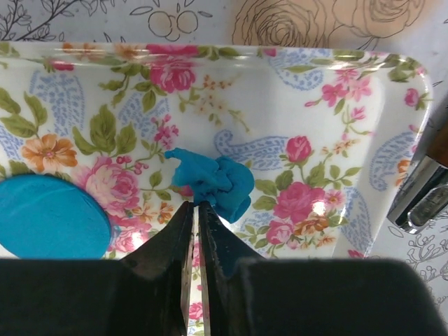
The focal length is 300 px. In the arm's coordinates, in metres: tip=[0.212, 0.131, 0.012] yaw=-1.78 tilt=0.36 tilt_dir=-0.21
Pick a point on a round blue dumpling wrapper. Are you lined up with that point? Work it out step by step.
Round blue dumpling wrapper: pixel (47, 218)
Going straight down, the gripper lands at: (195, 201)
Error right in the picture ~ -0.076 m
Error up in the picture ~ -0.007 m
Picture right, in the arm's axes = (cos(yaw), sin(yaw)) = (cos(-1.78), sin(-1.78)) = (-0.208, -0.978)
Picture up, in the arm's axes = (-sin(yaw), cos(yaw)) = (0.978, -0.208)
Move = error right * picture right + error up * picture up = -0.076 * (-0.208, -0.978) + (-0.007) * (0.978, -0.208) = (0.009, 0.076) m
Goal = tip + move = (0.212, 0.131) + (0.009, 0.076) = (0.221, 0.207) m
Length of the move = sqrt(0.009**2 + 0.076**2) = 0.077 m
Lined up (within 0.02 m)? 0.077 >= 0.02, so no
